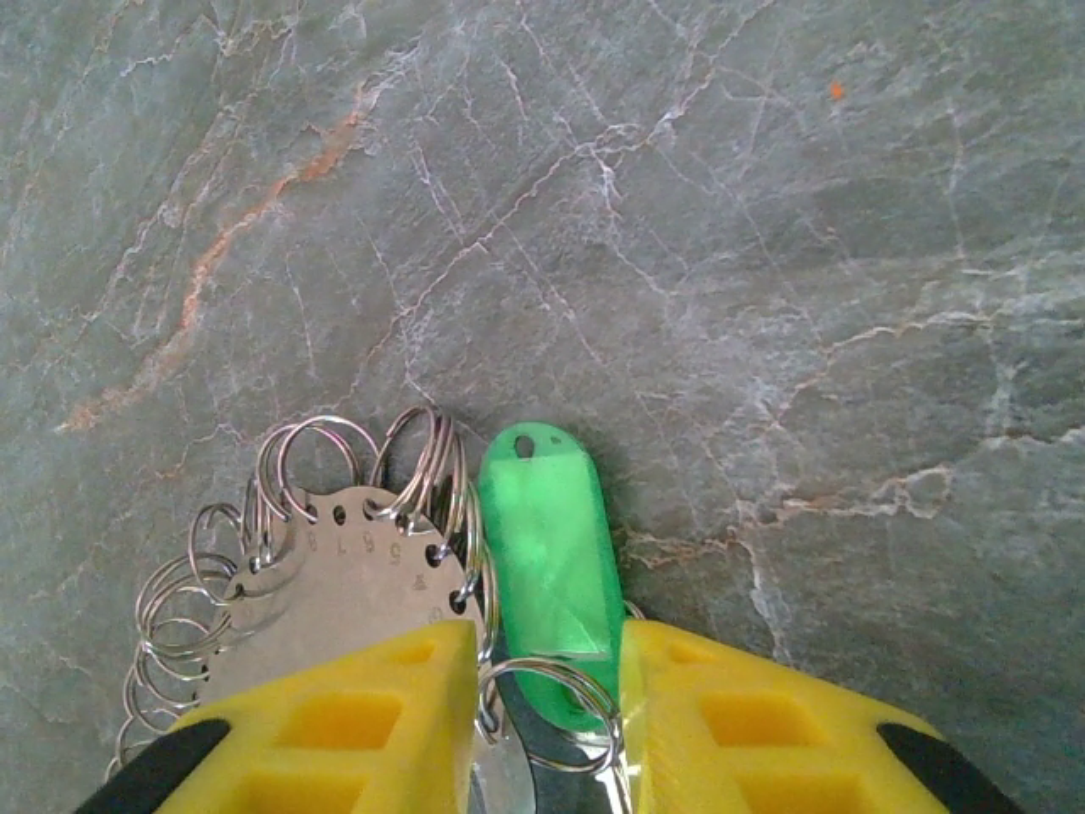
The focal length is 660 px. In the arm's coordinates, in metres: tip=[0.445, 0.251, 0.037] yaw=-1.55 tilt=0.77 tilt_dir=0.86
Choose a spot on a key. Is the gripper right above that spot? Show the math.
Key: at (543, 551)
Going straight down, the gripper lands at: (585, 634)
Gap right in the image ~ -0.008 m
Gap up in the image ~ 0.012 m
Image right, in the arm's axes = (cos(yaw), sin(yaw)) = (cos(-1.55), sin(-1.55)) = (0.021, -1.000)
Image up, in the arm's axes = (-sin(yaw), cos(yaw)) = (1.000, 0.021)
Move = gap right * image right + gap up * image up = -0.008 * (0.021, -1.000) + 0.012 * (1.000, 0.021) = (0.012, 0.008) m
New position = tip + move = (0.445, 0.251) + (0.012, 0.008) = (0.457, 0.259) m
Distance to move = sqrt(0.012**2 + 0.008**2) = 0.014 m
Lined up (within 0.02 m)? 0.014 < 0.02, so yes
